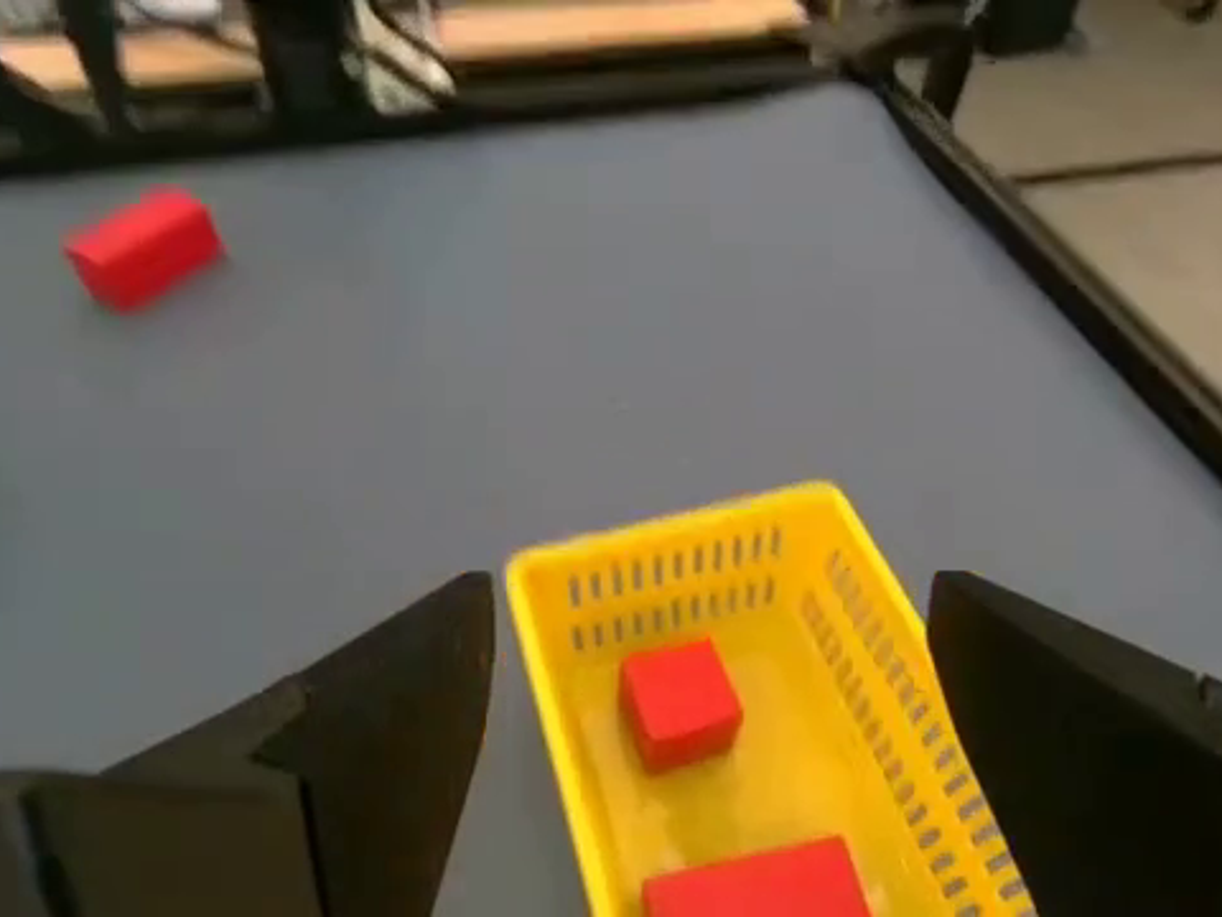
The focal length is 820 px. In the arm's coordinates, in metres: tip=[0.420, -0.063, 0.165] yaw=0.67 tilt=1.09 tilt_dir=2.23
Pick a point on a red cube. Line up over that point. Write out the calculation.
Red cube: at (675, 696)
Going straight down, the gripper lands at: (656, 897)
Offset right in the image ≈ 0.007 m
Offset up in the image ≈ 0.056 m
Image right, in the arm's axes = (cos(yaw), sin(yaw)) = (cos(0.67), sin(0.67)) = (0.784, 0.621)
Image up, in the arm's axes = (-sin(yaw), cos(yaw)) = (-0.621, 0.784)
Move = offset right × image right + offset up × image up = 0.007 × (0.784, 0.621) + 0.056 × (-0.621, 0.784) = (-0.029, 0.048) m
New position = tip + move = (0.420, -0.063) + (-0.029, 0.048) = (0.391, -0.015) m
Length of the move = √((-0.029)² + 0.048²) = 0.056 m
Lined up before the move (within 0.02 m)? 0.056 ≥ 0.02, so no
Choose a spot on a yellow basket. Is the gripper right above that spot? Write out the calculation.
Yellow basket: at (757, 574)
Going straight down, the gripper lands at: (656, 897)
Offset right in the image ≈ 0.035 m
Offset up in the image ≈ 0.099 m
Image right, in the arm's axes = (cos(yaw), sin(yaw)) = (cos(0.67), sin(0.67)) = (0.784, 0.621)
Image up, in the arm's axes = (-sin(yaw), cos(yaw)) = (-0.621, 0.784)
Move = offset right × image right + offset up × image up = 0.035 × (0.784, 0.621) + 0.099 × (-0.621, 0.784) = (-0.034, 0.099) m
New position = tip + move = (0.420, -0.063) + (-0.034, 0.099) = (0.386, 0.036) m
Length of the move = √((-0.034)² + 0.099²) = 0.105 m
Lined up (within 0.02 m)? 0.105 ≥ 0.02, so no
